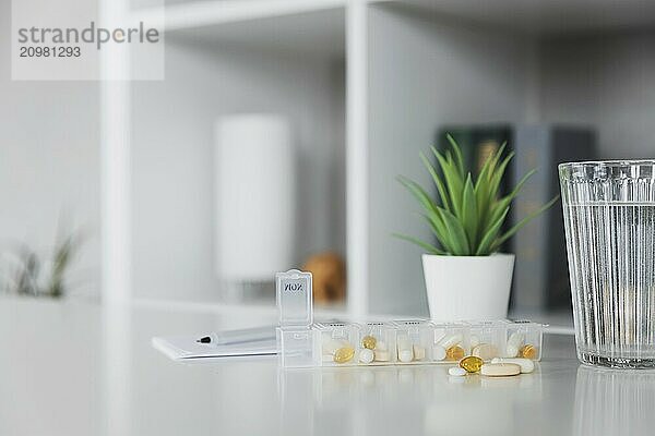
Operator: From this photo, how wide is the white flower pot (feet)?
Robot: 0.2 feet.
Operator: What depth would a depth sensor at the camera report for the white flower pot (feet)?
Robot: 4.1 feet.
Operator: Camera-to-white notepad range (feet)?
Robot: 4.0 feet.
